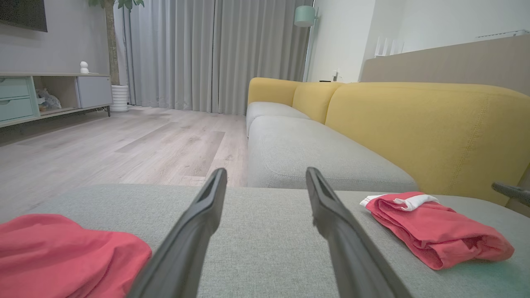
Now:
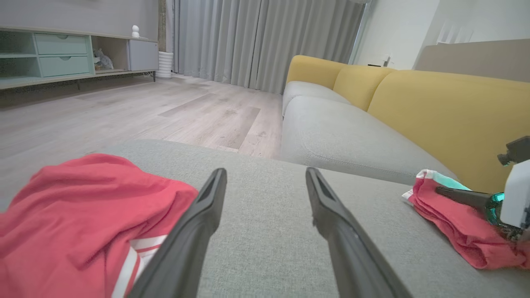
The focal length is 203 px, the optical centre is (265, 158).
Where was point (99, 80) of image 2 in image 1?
[45, 122]
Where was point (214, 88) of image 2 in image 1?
[175, 116]
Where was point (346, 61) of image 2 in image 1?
[300, 79]
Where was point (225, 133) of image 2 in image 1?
[190, 162]
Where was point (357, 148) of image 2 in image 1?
[316, 162]
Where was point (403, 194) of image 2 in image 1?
[361, 202]
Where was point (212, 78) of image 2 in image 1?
[172, 107]
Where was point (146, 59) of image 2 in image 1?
[98, 95]
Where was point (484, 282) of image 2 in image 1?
[441, 282]
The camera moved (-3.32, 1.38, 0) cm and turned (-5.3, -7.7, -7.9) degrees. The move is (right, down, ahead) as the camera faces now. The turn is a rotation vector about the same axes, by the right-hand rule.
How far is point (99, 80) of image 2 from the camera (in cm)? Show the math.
Match in image 1: (45, 122)
Lens distortion: too large to triangulate
Depth by eye ≈ 215.4 cm
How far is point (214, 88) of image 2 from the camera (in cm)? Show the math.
Match in image 1: (175, 116)
Lens distortion: small
With the camera's turn undone = (175, 116) rotated by (5.3, 7.7, 7.9) degrees = (212, 88)
Parallax in x = 212 - 214 = -2 px, too small to triangulate
Depth by eye ≈ 293.4 cm
